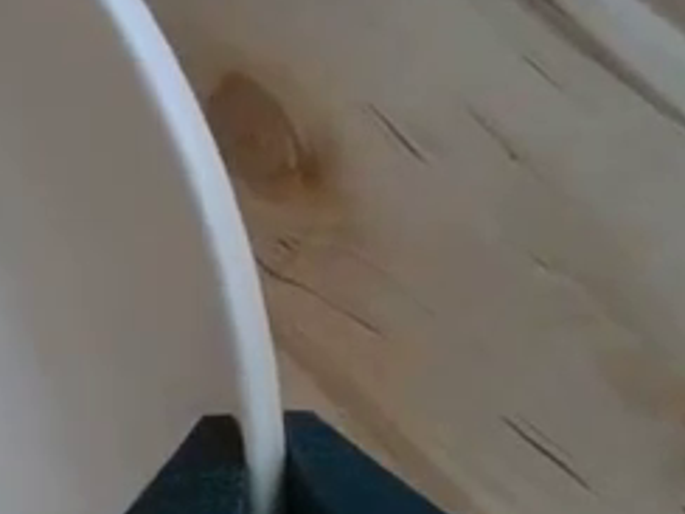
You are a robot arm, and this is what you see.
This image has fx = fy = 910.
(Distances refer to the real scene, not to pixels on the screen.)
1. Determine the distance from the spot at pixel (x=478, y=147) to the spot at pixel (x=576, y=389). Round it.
Straight line: 2 in.
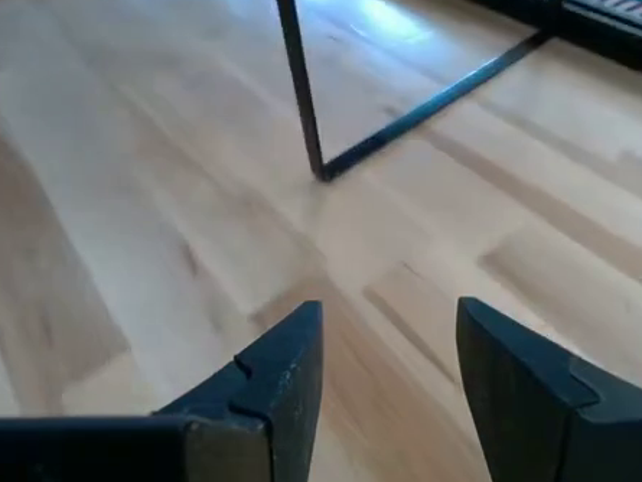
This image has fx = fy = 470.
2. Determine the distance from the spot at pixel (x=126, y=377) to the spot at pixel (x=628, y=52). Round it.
Straight line: 13 in.
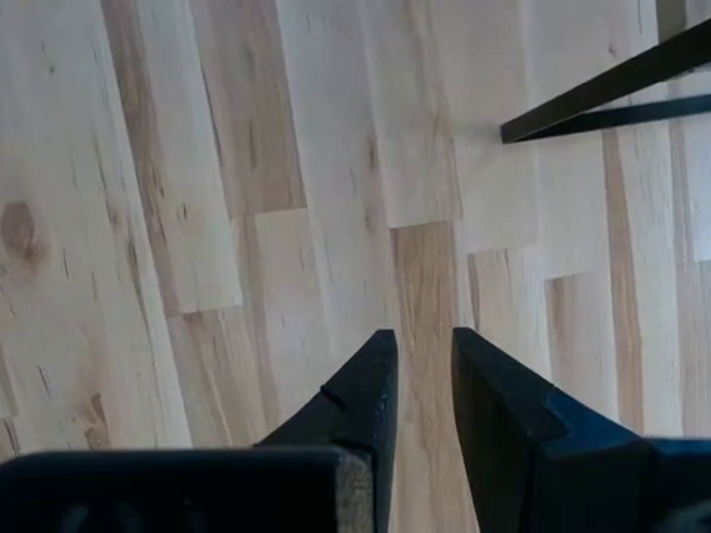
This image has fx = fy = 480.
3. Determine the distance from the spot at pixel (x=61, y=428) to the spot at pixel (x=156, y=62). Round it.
Straight line: 8 in.
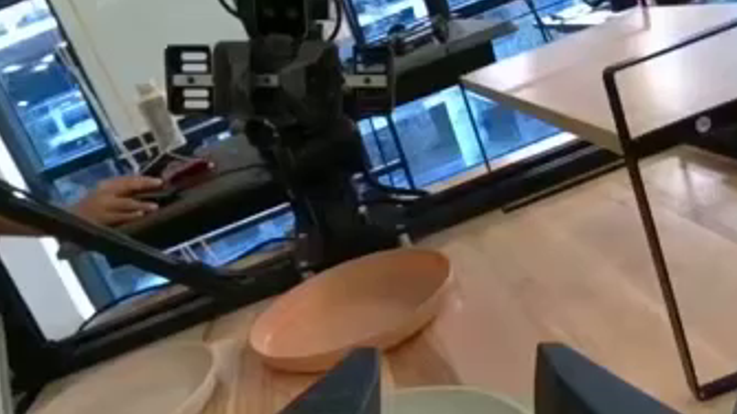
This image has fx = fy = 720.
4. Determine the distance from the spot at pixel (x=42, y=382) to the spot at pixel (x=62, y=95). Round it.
Straight line: 102 in.
